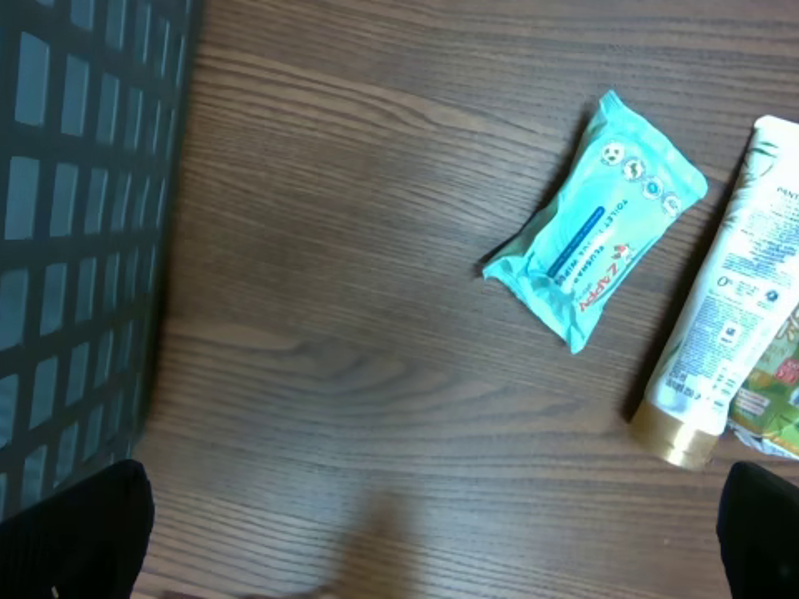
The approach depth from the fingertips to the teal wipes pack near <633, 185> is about 23.2 centimetres.
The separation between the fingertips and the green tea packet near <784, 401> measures 29.1 centimetres.
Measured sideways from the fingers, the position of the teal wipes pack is 11.7 centimetres to the right.
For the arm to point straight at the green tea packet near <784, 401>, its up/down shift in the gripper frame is 11.2 centimetres down.
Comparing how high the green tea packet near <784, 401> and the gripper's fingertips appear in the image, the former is higher.
